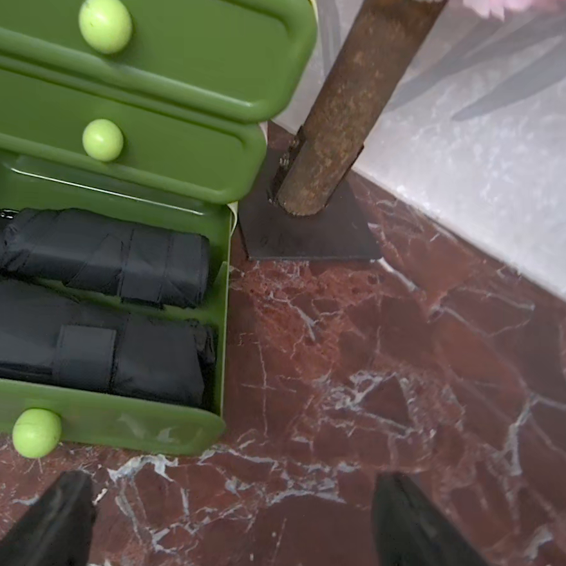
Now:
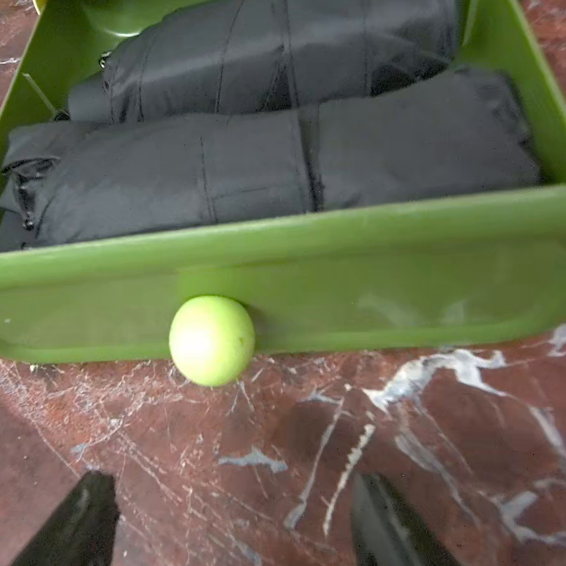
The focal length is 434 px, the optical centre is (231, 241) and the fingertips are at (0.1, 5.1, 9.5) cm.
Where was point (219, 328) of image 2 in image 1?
[44, 429]
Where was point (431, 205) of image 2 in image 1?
[154, 404]
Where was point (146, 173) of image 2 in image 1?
[27, 333]
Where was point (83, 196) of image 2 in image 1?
out of view
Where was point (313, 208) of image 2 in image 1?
[109, 379]
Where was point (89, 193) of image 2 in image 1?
out of view
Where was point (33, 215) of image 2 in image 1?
out of view
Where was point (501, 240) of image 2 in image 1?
[183, 420]
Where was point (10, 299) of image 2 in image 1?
out of view
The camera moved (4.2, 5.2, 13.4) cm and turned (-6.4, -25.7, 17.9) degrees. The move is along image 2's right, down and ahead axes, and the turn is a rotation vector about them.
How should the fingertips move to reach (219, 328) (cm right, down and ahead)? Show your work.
Same point in image 1: (44, 429)
Lens distortion: small
With the camera's turn undone = (44, 429) rotated by (6.4, 25.7, -17.9) degrees = (302, 380)
Disparity in x = 302 - 219 = 83 px
Pixels from centre = 302 - 231 = 71 px
Depth = (focal length * move right - pixels from centre * move ahead) / disparity = (434 * 4.2 - 71 * 13.4) / 83 = (1822.8 - 951.4) / 83 = 871.4 / 83 = 10.5 cm
Right of the camera = (x - centre x) * depth / focal length = (219 - 231) * 10.5 / 434 = -0.3 cm
Down from the camera = (y - centre y) * depth / focal length = (328 - 241) * 10.5 / 434 = 2.1 cm
From the fingertips = (right, down, depth) - fingertips = (-0.3, 2.1, 10.5) - (0.1, 5.1, 9.5) = (-0.4, -3.0, 1.0) cm
Would closing now pinch that exact spot? no
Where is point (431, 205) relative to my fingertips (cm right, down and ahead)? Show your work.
Same point in image 1: (154, 404)
Lens distortion: small, but non-square pixels can throw off triangulation
Depth: about 8.4 cm
Right of the camera = (x - centre x) * depth / focal length = (431 - 231) * 8.4 / 434 = 3.9 cm
Down from the camera = (y - centre y) * depth / focal length = (205 - 241) * 8.4 / 434 = -0.7 cm
From the fingertips = (right, down, depth) - fingertips = (3.9, -0.7, 8.4) - (0.1, 5.1, 9.5) = (3.8, -5.8, -1.1) cm
Would closing now pinch that exact spot? no
